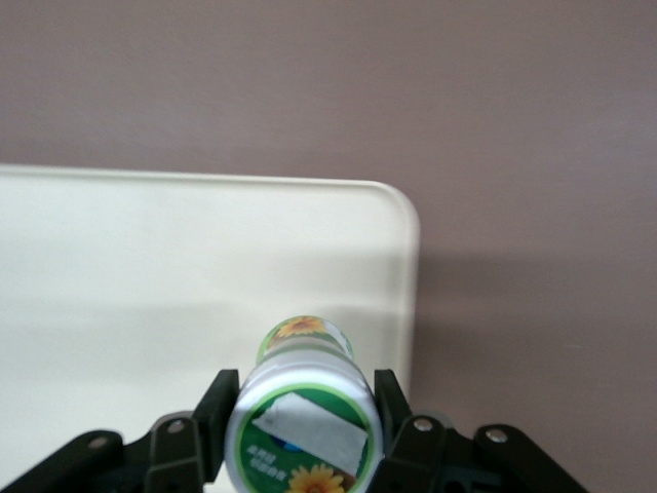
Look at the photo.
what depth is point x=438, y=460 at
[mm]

90 mm.

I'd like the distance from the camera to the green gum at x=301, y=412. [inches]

5.1 in.

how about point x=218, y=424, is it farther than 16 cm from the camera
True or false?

False.

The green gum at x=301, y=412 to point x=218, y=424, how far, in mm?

27 mm.

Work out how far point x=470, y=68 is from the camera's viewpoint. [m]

0.280 m.

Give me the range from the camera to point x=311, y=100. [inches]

11.0 in.

